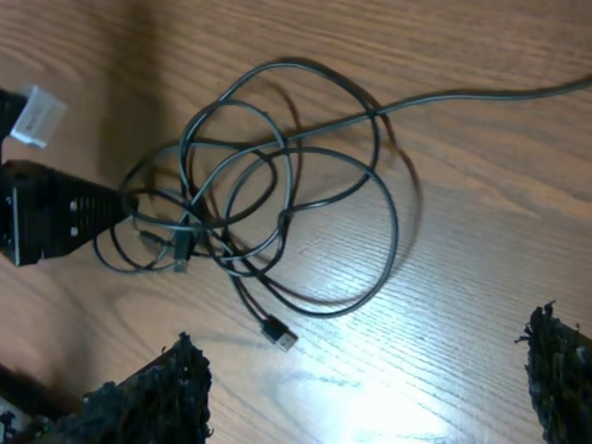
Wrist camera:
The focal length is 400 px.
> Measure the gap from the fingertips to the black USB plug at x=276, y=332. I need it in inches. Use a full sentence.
The gap between the jaw tips and the black USB plug at x=276, y=332 is about 11.2 in.
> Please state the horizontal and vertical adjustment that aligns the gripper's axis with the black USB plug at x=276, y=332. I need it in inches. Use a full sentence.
The sideways and vertical offset from the gripper's axis to the black USB plug at x=276, y=332 is 2.7 in left and 6.8 in down.
